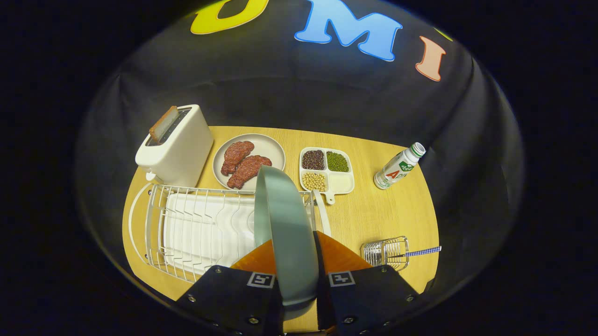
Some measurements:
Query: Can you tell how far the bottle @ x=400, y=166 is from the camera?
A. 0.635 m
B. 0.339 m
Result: B.
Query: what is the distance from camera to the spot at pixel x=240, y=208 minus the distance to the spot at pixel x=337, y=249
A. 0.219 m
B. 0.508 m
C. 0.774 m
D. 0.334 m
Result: A.
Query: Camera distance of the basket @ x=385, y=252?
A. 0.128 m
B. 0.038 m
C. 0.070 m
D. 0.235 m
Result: D.
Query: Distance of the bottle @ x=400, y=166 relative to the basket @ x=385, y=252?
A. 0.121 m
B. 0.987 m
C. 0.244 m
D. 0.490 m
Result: C.
